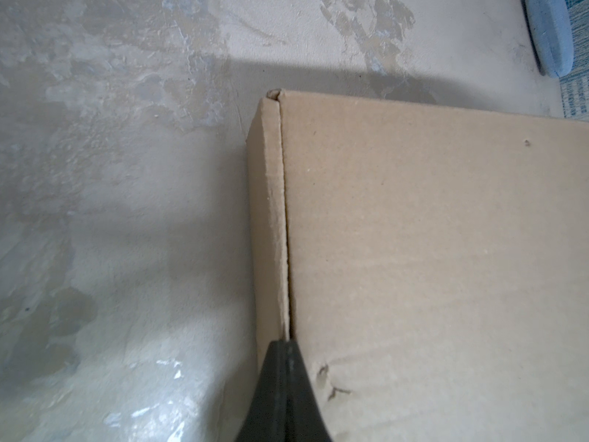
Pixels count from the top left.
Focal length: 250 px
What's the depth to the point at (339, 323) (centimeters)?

About 11.4 centimeters from the camera.

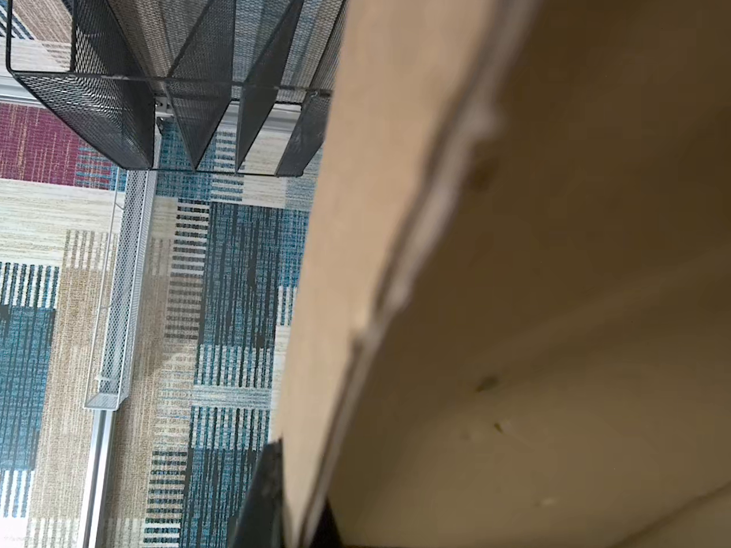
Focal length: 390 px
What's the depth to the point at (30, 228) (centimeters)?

About 59.2 centimeters from the camera.

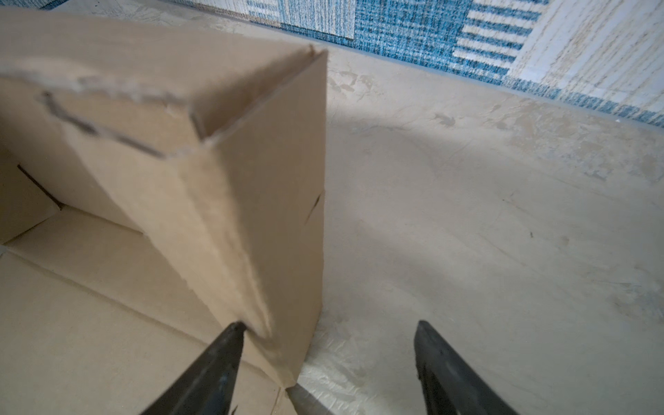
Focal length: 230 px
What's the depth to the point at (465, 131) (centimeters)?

About 24.6 centimeters from the camera.

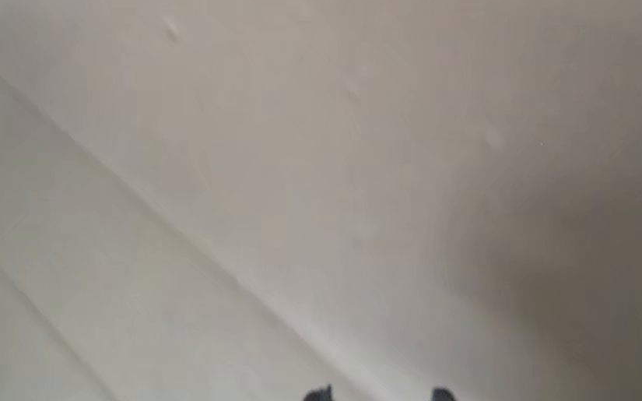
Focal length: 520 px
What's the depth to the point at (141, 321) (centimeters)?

About 19.0 centimeters from the camera.

